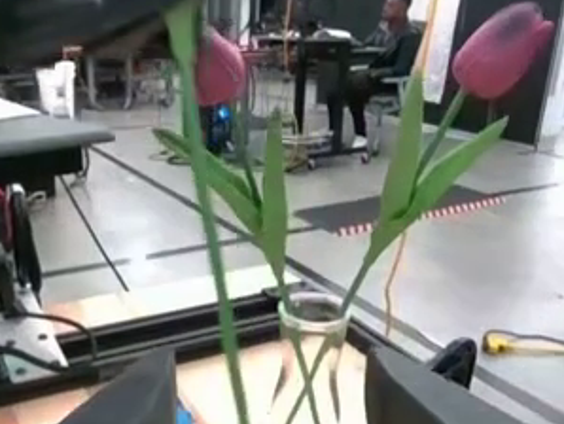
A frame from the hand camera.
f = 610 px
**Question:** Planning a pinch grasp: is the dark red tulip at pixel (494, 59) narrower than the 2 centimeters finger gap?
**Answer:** nope

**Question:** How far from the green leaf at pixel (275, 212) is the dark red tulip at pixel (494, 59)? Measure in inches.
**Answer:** 5.2 inches

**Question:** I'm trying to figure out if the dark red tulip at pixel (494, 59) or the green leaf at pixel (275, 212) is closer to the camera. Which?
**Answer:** the dark red tulip

